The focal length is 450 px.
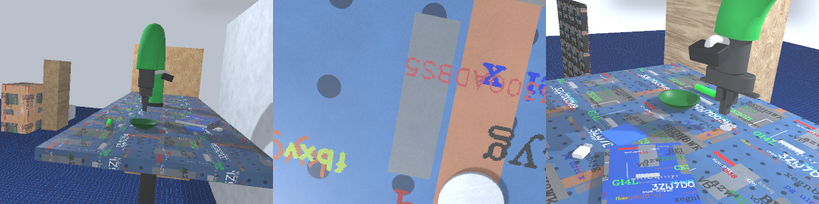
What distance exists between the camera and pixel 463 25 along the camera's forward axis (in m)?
0.15

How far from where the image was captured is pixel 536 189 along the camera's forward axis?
0.513 ft

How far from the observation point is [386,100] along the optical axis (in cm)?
15.6

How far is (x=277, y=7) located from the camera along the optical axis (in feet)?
0.50

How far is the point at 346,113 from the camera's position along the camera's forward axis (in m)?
0.16

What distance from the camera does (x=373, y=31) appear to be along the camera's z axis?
0.495 ft

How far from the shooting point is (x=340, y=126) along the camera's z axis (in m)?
0.16
